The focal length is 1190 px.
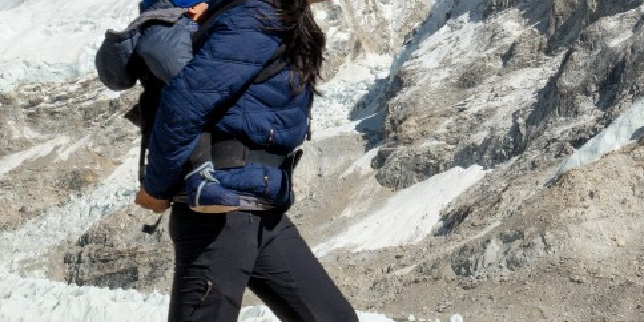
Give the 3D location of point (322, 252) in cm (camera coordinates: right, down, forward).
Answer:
(2, 365, 4759)

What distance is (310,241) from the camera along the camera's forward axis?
5007cm

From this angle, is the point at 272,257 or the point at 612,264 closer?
the point at 272,257

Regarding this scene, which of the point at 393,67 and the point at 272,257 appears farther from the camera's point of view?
the point at 393,67

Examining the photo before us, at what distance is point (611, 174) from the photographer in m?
38.7

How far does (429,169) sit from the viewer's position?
54533 millimetres

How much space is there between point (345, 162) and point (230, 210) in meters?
57.9

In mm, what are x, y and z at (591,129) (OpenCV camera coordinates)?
(10042, -1159, 45113)

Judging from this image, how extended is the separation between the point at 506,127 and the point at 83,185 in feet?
113

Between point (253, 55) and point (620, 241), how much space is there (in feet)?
111

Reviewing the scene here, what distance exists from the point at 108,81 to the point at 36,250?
6343cm

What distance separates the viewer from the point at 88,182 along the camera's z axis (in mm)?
77154

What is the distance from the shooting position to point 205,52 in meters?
4.21

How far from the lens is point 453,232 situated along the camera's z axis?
4308 cm

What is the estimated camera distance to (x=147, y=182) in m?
4.27

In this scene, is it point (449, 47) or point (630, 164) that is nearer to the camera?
point (630, 164)

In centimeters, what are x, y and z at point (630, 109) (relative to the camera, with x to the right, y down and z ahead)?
(1078, -179, 4244)

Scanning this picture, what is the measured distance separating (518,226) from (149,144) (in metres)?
34.5

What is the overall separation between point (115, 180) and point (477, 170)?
31347 mm

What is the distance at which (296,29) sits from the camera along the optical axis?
436 cm

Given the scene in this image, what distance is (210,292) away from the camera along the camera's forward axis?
428 centimetres

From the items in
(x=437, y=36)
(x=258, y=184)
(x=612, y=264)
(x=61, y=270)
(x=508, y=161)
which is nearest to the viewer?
(x=258, y=184)

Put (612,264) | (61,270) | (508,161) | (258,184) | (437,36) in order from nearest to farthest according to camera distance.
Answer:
1. (258,184)
2. (612,264)
3. (508,161)
4. (61,270)
5. (437,36)
